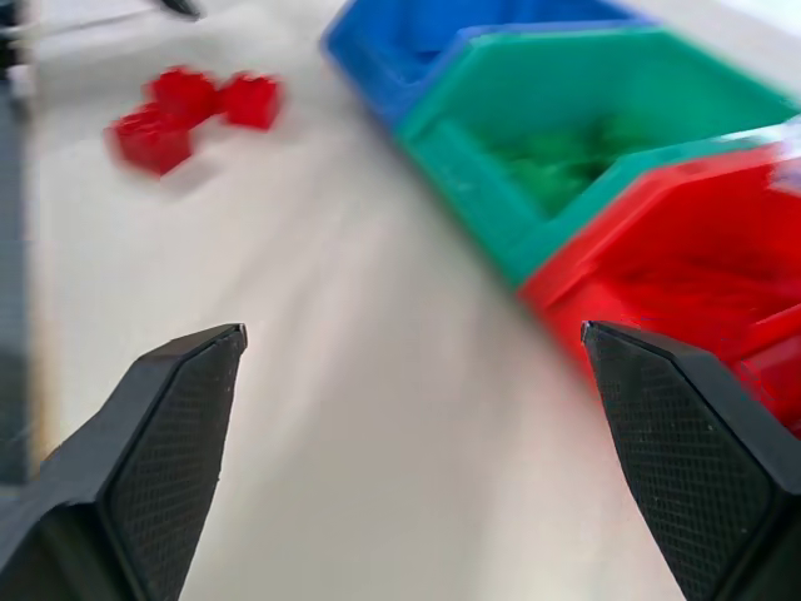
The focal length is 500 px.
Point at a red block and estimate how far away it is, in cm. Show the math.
Position in the image: (252, 97)
Edge pixels: (222, 95), (280, 106)
Size in the image = sqrt((280 - 222)^2 + (106 - 95)^2) = 59 px
Physical size ≈ 3.4 cm
Distance from the camera = focal length * physical size / size in the image = 500 * 3.4 / 59 = 28.8 cm
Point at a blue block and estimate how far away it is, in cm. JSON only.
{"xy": [398, 36], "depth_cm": 34.6}
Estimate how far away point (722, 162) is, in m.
0.202
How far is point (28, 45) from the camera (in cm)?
33.2
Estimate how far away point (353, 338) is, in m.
0.221
